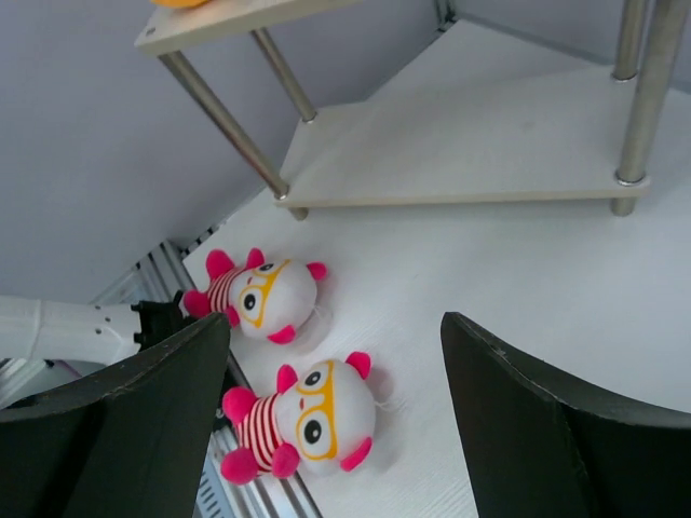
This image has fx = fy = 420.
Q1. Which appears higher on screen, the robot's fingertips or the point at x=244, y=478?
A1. the robot's fingertips

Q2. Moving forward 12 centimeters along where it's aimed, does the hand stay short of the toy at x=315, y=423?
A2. no

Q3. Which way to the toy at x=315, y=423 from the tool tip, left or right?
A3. left

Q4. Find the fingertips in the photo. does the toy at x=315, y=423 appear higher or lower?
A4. lower

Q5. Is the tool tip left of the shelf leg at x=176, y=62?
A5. no

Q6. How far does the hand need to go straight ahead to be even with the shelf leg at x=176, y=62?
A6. about 0.382 meters

